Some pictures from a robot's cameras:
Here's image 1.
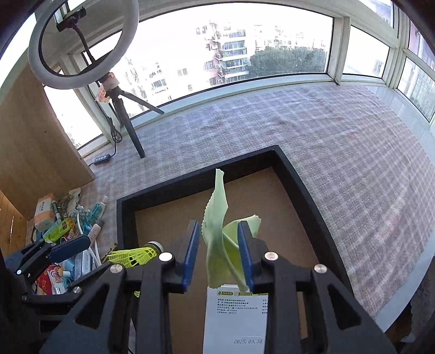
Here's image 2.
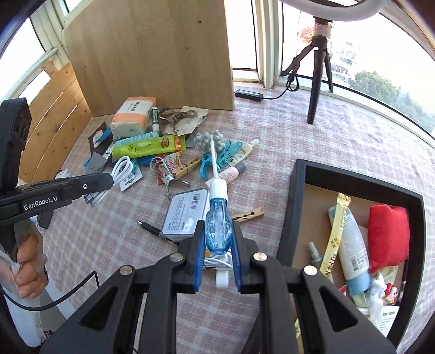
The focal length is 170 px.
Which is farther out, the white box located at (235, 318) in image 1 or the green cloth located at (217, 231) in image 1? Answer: white box
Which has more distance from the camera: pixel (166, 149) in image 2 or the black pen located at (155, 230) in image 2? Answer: pixel (166, 149) in image 2
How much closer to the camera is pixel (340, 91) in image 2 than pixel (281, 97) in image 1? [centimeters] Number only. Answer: 12.6
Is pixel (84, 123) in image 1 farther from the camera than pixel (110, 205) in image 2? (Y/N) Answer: Y
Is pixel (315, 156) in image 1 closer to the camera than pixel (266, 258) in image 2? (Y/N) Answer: N
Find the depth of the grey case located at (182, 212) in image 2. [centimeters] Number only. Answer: 21.5
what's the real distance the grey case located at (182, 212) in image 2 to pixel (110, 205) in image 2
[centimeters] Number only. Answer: 17.9
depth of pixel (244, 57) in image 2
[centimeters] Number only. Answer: 35.4
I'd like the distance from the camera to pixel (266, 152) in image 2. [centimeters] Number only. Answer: 27.9
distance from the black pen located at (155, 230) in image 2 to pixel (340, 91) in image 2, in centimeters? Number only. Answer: 54.0
